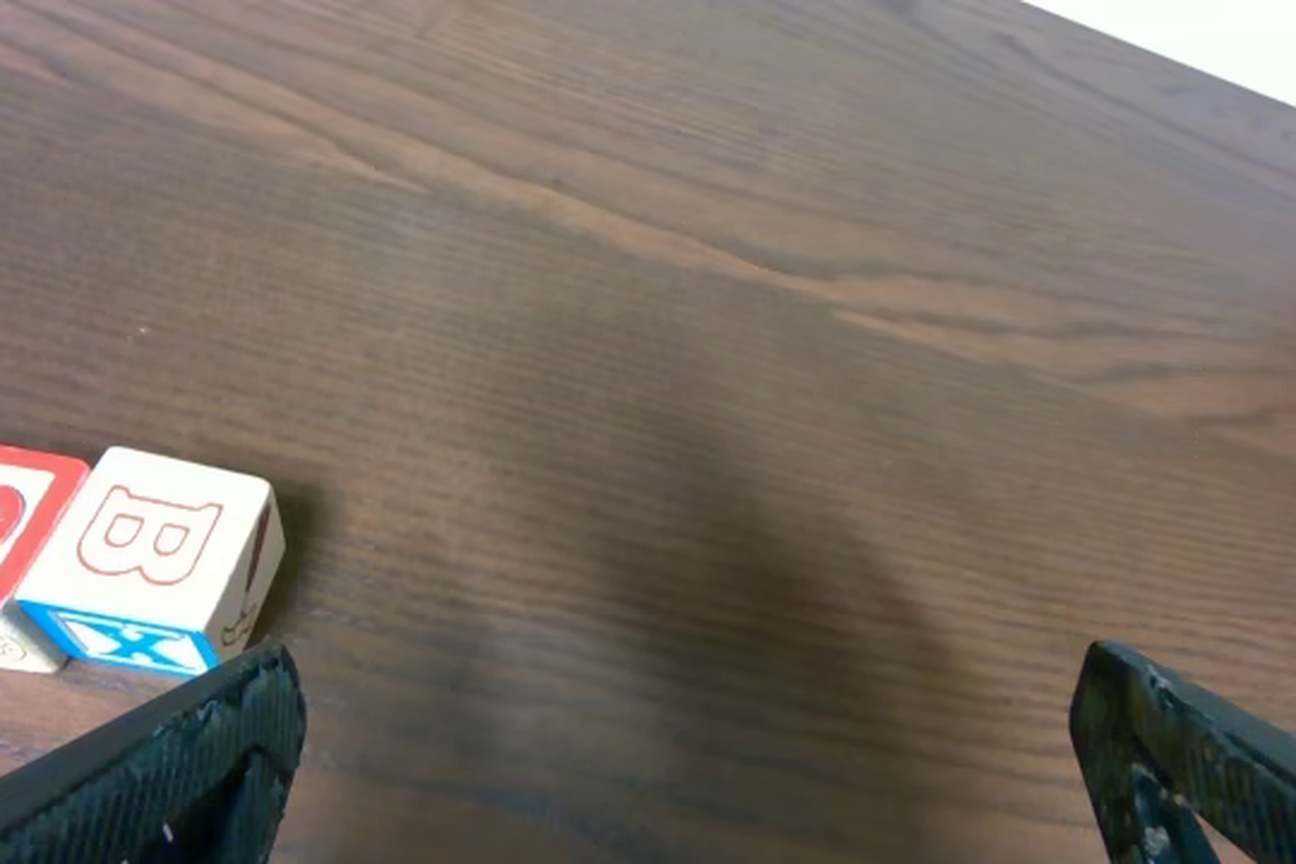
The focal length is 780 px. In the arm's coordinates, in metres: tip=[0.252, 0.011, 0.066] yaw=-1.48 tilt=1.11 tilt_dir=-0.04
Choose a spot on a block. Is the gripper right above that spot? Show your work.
Block: at (150, 577)
Spot straight below the gripper: (570, 837)
Gap right in the picture ≈ -0.081 m
Gap up in the picture ≈ 0.029 m
Picture right, in the arm's axes = (cos(yaw), sin(yaw)) = (cos(-1.48), sin(-1.48)) = (0.091, -0.996)
Picture up, in the arm's axes = (-sin(yaw), cos(yaw)) = (0.996, 0.091)
Move = gap right × picture right + gap up × picture up = -0.081 × (0.091, -0.996) + 0.029 × (0.996, 0.091) = (0.022, 0.083) m
Goal = tip + move = (0.252, 0.011) + (0.022, 0.083) = (0.274, 0.094) m
Length of the move = √(0.022² + 0.083²) = 0.086 m
Lined up (within 0.02 m)? 0.086 ≥ 0.02, so no
